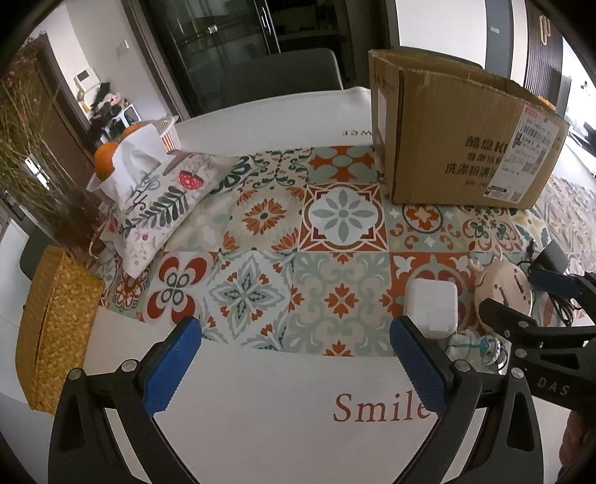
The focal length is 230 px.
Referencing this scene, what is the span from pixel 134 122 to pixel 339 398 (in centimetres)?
202.9

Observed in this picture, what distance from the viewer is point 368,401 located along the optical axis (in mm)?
147

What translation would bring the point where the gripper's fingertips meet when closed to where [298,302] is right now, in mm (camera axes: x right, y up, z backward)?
(3, -10, -75)

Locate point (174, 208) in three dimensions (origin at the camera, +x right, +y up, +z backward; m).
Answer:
(-0.158, 0.058, -0.266)

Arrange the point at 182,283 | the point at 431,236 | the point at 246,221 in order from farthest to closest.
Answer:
1. the point at 246,221
2. the point at 182,283
3. the point at 431,236

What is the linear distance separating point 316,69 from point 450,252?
582 millimetres

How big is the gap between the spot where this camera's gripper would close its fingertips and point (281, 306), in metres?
0.078

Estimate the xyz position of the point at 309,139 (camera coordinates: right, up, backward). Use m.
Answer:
(0.024, 0.191, -0.350)

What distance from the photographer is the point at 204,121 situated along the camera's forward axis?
1.703 ft

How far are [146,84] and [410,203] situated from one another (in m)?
1.868

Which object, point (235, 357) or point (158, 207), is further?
point (158, 207)

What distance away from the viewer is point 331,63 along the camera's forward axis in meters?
0.456

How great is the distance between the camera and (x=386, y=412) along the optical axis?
0.454ft

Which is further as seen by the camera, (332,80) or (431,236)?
(332,80)

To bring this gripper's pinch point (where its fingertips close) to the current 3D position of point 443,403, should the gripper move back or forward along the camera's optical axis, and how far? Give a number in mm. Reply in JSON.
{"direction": "back", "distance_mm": 78}

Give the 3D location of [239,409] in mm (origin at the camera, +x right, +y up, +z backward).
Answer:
(-49, -135, -161)

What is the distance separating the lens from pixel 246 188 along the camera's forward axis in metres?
0.308

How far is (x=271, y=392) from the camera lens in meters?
0.166

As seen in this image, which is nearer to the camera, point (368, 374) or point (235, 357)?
point (368, 374)

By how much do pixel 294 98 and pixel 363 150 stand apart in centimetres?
30.7

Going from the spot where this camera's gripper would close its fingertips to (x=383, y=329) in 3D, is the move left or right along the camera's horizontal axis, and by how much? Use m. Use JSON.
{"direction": "right", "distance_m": 0.075}

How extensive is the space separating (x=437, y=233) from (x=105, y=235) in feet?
1.498

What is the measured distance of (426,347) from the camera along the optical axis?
7.7 centimetres

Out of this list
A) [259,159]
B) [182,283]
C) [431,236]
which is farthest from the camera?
[259,159]

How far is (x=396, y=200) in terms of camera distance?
0.232m

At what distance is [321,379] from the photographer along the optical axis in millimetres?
165

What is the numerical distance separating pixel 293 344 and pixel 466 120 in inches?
9.83
